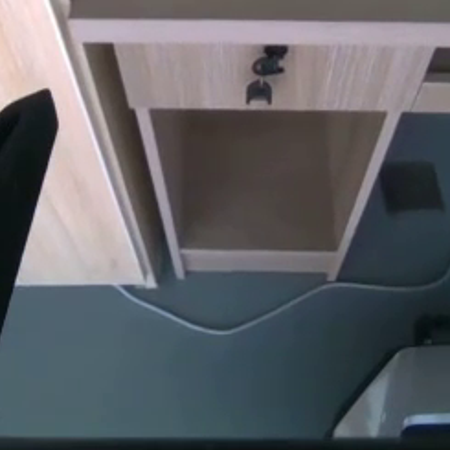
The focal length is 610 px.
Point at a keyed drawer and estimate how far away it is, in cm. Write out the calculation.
Position in the image: (204, 76)
Edges: (123, 77), (421, 77)
Apparent size = 421 - 123 = 298 px
True size ≈ 29.2 cm
Distance from the camera = focal length · true size / apparent size = 610 · 29.2 / 298 = 59.8 cm
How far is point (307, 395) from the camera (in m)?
1.018
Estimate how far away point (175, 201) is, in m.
0.930
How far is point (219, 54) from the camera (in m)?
0.555
